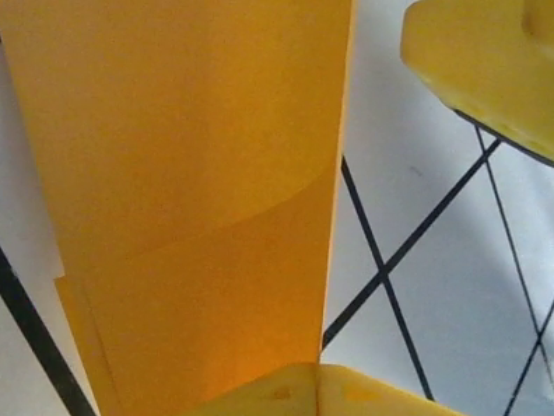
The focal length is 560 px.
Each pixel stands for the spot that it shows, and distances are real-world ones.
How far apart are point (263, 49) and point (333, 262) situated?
6.4 cm

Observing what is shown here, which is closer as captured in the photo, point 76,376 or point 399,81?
point 76,376

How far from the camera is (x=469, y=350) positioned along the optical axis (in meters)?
0.219

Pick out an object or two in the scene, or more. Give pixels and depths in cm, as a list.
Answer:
- paper (179, 132): 12.6 cm

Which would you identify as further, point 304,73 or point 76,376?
point 304,73

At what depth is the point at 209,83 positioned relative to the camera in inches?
5.17

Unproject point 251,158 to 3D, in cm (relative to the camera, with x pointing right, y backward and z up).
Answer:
(-0.6, -13.6, 1.2)

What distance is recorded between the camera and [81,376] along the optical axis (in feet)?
0.351

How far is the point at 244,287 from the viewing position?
0.126 meters

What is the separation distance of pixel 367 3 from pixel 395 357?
12.0 cm

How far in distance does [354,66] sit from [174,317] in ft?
0.340

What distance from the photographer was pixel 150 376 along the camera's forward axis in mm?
115

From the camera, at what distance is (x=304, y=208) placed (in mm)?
137

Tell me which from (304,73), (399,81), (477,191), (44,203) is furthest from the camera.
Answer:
(477,191)

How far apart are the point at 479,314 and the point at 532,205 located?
8.8 cm

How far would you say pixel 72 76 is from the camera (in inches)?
4.27

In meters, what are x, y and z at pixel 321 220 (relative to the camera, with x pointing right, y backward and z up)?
(0.011, -0.137, -0.003)

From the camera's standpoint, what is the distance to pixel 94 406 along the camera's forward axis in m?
0.108
